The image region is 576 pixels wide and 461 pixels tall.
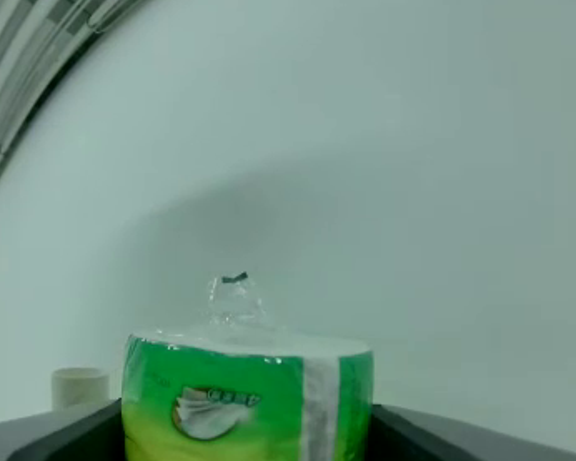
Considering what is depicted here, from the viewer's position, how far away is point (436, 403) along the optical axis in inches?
4.22

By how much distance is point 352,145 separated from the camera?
17.6 centimetres

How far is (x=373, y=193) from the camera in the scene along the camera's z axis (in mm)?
159

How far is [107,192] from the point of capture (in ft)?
0.949

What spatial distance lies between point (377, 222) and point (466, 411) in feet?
0.387

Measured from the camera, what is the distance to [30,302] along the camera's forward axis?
1.035 feet

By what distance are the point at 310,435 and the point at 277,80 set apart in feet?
0.864

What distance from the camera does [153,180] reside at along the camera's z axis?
0.251m

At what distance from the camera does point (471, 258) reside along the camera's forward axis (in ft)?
0.414

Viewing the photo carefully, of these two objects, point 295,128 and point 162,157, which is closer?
point 295,128

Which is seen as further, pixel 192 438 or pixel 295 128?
pixel 295 128

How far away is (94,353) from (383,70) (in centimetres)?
39.3

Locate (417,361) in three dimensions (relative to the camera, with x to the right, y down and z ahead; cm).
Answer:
(7.2, 6.8, 11.9)

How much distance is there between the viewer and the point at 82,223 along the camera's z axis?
296mm

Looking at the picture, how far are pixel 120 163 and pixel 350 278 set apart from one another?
1.067 ft

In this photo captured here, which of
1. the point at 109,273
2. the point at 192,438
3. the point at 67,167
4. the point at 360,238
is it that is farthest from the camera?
the point at 67,167

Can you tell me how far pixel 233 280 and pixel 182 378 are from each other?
0.113 metres

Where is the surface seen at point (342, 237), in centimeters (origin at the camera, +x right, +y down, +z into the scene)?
(3.4, 0.4, 15.7)

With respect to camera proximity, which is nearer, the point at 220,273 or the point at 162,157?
the point at 220,273

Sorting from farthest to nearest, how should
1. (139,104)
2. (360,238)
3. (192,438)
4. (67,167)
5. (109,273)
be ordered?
(67,167) > (139,104) > (109,273) > (360,238) > (192,438)

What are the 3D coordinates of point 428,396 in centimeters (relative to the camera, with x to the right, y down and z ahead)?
(7.9, 8.4, 11.0)

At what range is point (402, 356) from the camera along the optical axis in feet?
0.402

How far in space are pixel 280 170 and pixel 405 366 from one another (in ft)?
0.505
